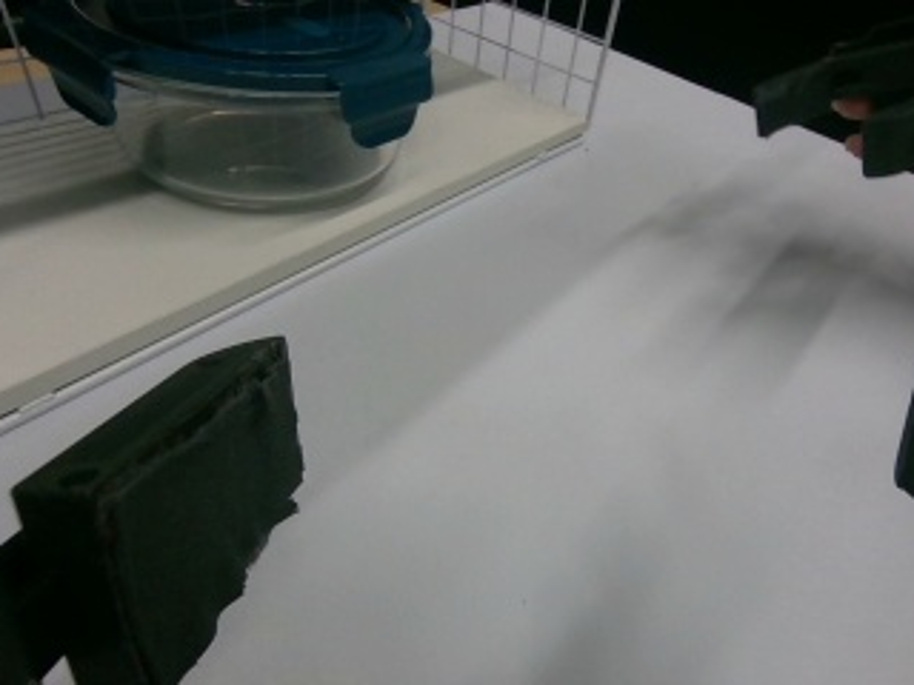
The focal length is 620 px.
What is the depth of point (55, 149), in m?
0.276
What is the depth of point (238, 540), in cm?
7.5
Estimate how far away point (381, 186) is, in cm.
30.7
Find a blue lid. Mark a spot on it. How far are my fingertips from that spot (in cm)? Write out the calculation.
Where the fingertips would meet: pixel (593, 384), depth ~ 11.4 cm
Blue lid: pixel (341, 49), depth ~ 24.3 cm
Ahead = object depth - fingertip depth = 24.3 - 11.4 = 12.9 cm
Right of the fingertips ~ -8.8 cm
Down from the fingertips ~ -12.3 cm
Straight-line distance = sqrt(ahead**2 + right**2 + down**2) = sqrt(12.9**2 + (-8.8)**2 + (-12.3)**2) = 19.9 cm
